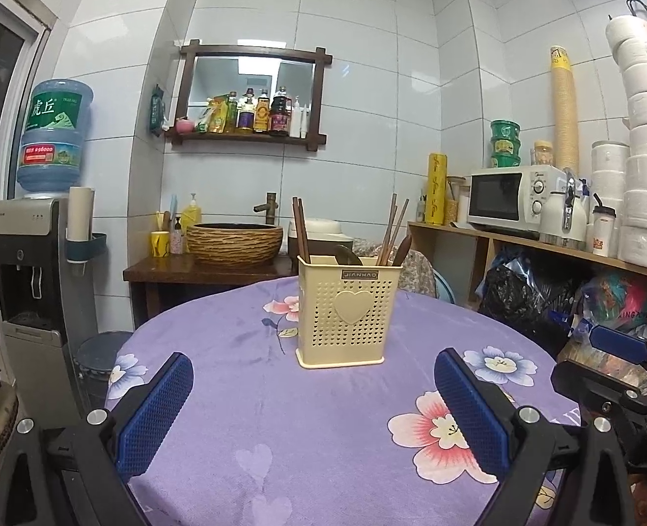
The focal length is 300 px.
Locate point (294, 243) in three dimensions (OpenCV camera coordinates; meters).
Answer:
(-0.100, -0.066, 1.025)

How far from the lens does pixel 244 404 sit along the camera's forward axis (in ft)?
1.043

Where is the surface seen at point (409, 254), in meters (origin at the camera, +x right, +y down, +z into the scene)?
(0.334, -0.032, 1.133)

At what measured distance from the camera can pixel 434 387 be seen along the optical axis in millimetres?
382

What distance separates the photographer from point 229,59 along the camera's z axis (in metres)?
1.236

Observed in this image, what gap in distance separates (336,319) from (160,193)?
1252mm

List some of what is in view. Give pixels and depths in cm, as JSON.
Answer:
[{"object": "perforated cream plastic holder", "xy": [341, 312], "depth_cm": 41.3}]

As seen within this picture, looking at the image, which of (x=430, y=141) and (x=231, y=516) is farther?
(x=430, y=141)

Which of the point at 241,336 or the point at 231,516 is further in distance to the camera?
the point at 241,336

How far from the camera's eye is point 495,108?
1.225 metres

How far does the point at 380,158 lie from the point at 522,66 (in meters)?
1.032

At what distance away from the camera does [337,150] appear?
1460 mm

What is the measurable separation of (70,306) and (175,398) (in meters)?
1.012

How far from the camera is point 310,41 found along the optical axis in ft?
4.289

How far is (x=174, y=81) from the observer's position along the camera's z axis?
3.876 ft

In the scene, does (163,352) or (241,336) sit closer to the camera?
(163,352)

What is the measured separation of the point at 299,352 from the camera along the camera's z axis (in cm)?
44.7

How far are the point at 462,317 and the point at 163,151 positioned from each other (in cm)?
141.0
